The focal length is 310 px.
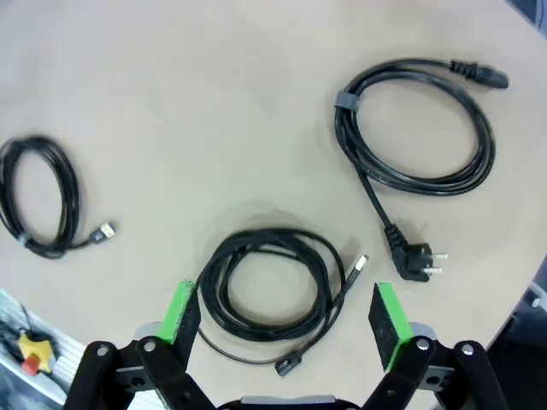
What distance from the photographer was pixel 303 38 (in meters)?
0.23

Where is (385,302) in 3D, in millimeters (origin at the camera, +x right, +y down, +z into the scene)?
(47, 38, 123)

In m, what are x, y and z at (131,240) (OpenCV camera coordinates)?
(-0.144, 0.029, 0.292)

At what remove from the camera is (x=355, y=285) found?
0.29 metres

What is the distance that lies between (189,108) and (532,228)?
0.38 m

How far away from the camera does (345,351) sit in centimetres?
31.6

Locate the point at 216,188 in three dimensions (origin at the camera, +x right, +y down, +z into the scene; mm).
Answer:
(-50, -21, 272)

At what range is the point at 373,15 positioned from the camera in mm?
222

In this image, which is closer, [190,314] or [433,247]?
[190,314]

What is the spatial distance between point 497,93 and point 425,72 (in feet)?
0.28

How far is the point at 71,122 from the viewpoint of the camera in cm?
26.2

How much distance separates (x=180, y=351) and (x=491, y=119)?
31.0 cm

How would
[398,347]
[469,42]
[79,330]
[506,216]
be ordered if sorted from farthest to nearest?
[79,330] → [506,216] → [469,42] → [398,347]

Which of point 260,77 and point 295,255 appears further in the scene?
point 295,255

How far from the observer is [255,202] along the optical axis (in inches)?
10.76

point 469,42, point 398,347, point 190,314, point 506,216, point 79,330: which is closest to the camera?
point 398,347

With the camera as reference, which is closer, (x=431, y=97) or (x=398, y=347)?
(x=398, y=347)

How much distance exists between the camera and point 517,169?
0.25 m

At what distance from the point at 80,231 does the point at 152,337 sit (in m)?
0.26

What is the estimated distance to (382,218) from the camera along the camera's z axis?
262 mm

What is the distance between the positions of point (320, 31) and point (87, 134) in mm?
238

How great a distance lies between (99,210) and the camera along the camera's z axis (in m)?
0.29

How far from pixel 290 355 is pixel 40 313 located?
35.1 centimetres
